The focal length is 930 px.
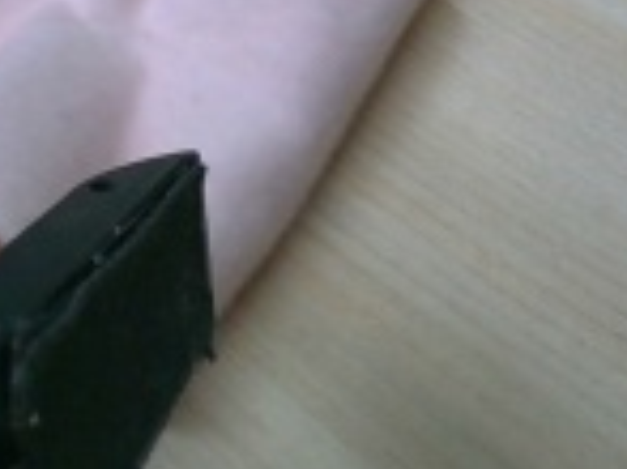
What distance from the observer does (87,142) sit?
0.126m

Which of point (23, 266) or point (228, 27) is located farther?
point (228, 27)

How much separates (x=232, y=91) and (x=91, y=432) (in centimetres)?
7.3

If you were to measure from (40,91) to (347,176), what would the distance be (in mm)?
43

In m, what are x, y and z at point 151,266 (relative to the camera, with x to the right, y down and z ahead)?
(-0.013, 0.002, 0.082)

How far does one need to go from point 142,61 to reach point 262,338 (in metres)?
0.045

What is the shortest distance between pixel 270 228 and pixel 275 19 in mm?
32

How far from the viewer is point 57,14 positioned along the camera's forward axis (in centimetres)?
14.3

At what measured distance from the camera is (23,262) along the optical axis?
0.075 metres

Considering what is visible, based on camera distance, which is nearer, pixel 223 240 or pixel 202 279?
pixel 202 279

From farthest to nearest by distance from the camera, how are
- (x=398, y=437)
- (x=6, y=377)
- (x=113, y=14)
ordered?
(x=113, y=14)
(x=398, y=437)
(x=6, y=377)

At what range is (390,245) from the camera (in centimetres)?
13.4

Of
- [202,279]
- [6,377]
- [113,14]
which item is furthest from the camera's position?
[113,14]

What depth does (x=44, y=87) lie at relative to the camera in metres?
0.127

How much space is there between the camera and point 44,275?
7.3cm

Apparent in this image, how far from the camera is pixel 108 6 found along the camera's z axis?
14.6cm

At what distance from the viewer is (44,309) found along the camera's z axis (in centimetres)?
6.9

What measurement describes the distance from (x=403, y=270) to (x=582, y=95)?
0.037 m

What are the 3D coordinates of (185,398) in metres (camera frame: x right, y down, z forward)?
(-0.016, 0.022, 0.135)

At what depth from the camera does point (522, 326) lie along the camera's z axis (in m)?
0.123

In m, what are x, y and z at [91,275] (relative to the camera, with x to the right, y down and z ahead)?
(-0.016, 0.003, 0.074)

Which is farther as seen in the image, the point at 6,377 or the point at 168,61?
the point at 168,61

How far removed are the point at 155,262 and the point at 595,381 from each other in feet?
0.204
